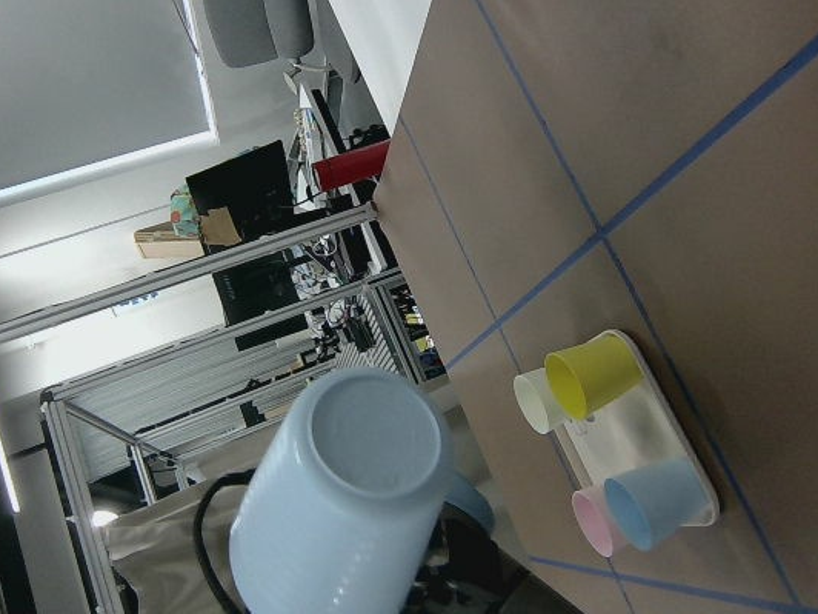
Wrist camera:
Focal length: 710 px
<question>What is the depth value of the pale blue cup at x=652, y=499 (millimetres)? Number only.</question>
<answer>715</answer>
<question>I'm curious how long the pale blue cup at x=652, y=499 is. Report lengths in millimetres. Number only.</question>
<answer>101</answer>
